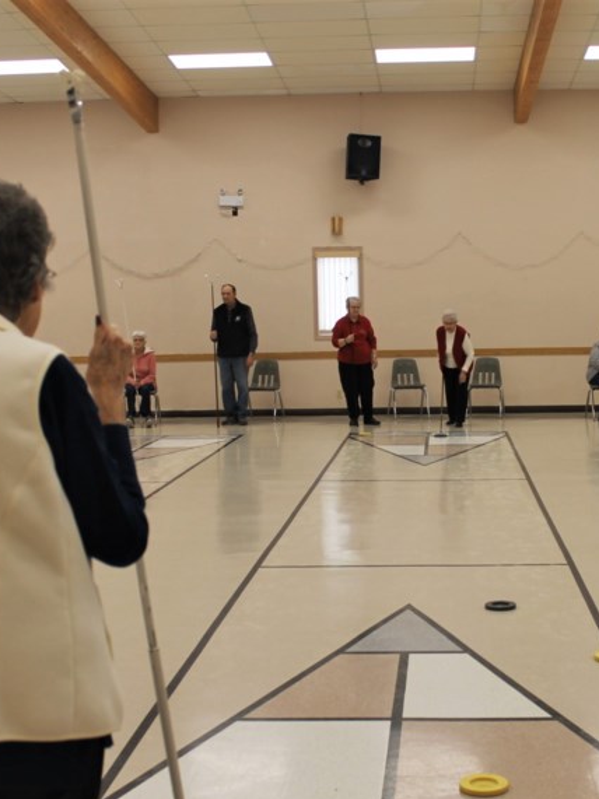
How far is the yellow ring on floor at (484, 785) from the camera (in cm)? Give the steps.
Edge pixels: (459, 785), (510, 785)
Actual size ≈ 12.9 cm
Size in the image = 510 - 459 = 51 px
Focal length ≈ 1030 px
Depth = focal length * actual size / size in the image = 1030 * 12.9 / 51 = 260.5 cm
